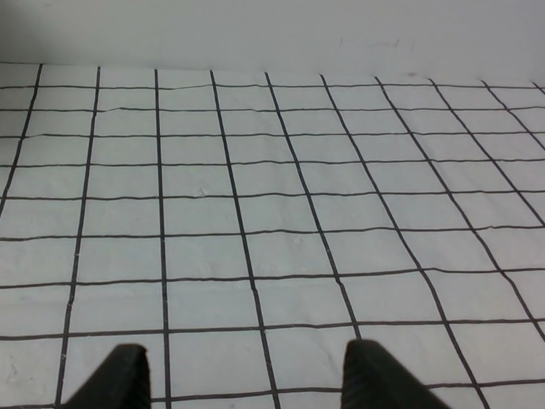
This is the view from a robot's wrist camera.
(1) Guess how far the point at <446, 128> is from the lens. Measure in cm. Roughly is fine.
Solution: 53 cm from the camera.
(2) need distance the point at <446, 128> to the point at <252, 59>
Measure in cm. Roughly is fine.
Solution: Somewhere around 18 cm.
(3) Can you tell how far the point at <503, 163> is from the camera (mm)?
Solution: Estimated at 496 mm.
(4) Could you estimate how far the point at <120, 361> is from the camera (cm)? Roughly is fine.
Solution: Close to 10 cm.
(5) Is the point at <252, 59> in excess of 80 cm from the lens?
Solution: No.
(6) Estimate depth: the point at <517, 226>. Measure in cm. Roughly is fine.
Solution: Roughly 43 cm.
